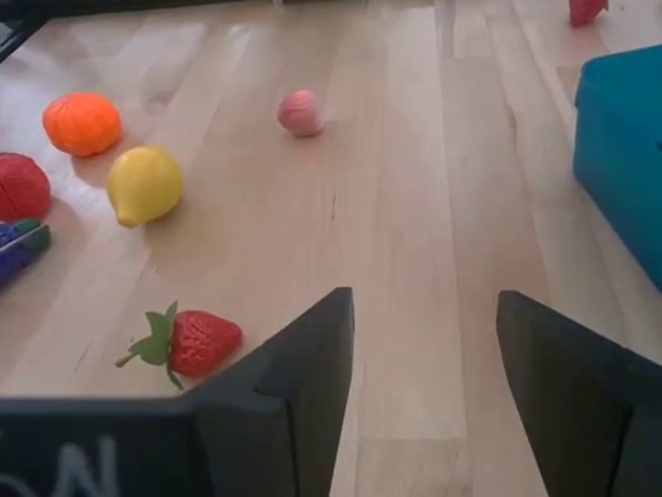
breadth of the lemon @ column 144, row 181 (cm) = 4.4
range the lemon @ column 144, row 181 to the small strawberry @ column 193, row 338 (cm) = 11.9
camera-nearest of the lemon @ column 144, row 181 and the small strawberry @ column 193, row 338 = small strawberry
